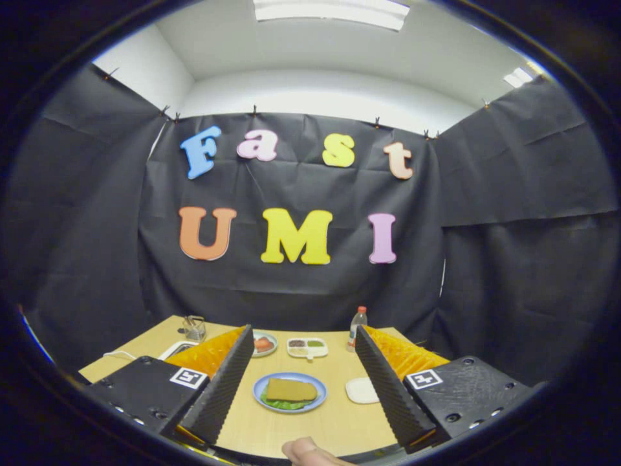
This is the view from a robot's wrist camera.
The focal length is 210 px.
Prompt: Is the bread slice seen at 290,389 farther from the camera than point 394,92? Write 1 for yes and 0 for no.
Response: 0

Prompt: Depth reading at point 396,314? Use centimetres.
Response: 105.6

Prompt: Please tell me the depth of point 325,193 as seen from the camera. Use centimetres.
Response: 108.8

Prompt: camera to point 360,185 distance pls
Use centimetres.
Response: 112.0

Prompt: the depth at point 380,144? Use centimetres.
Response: 116.6

